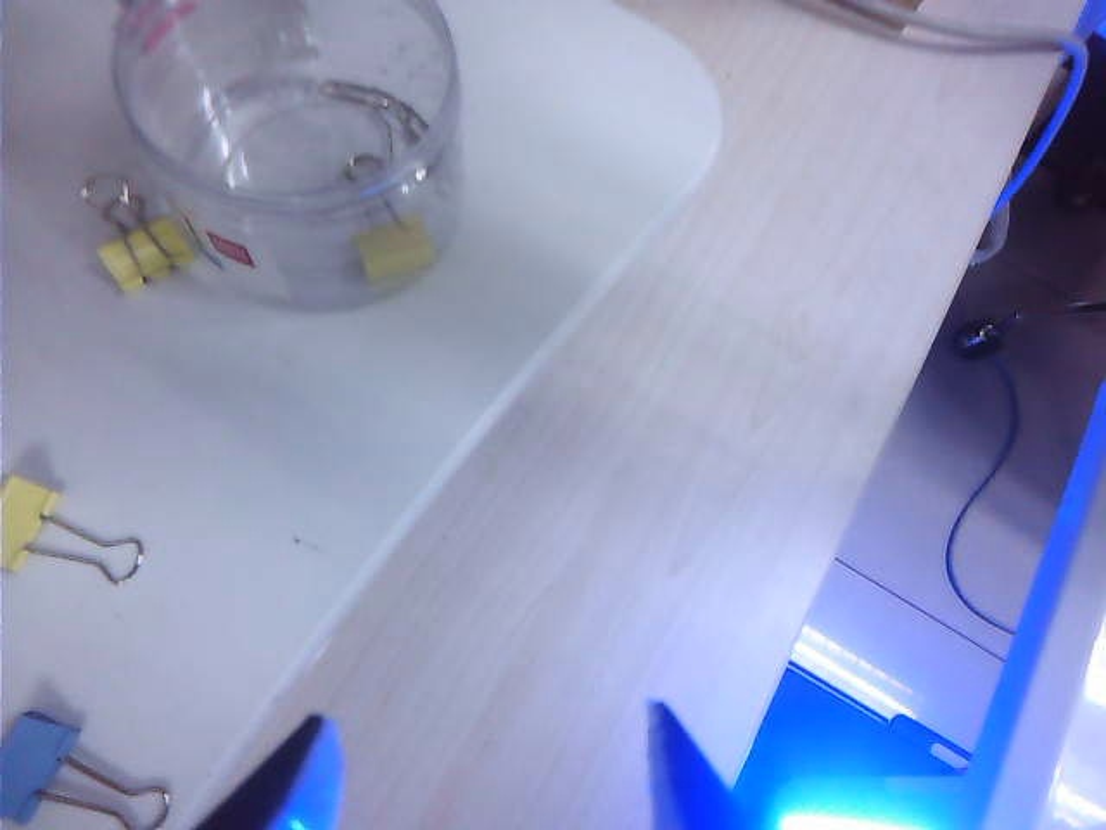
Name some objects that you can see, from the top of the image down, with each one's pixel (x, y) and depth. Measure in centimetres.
blue cable: [1077, 51], 44.9 cm
yellow binder clip: [403, 246], 26.1 cm
yellow binder clip: [144, 251], 26.5 cm
blue cable: [1013, 431], 122.1 cm
white board: [266, 462], 25.6 cm
yellow binder clip: [26, 505], 23.7 cm
blue binder clip: [37, 746], 21.6 cm

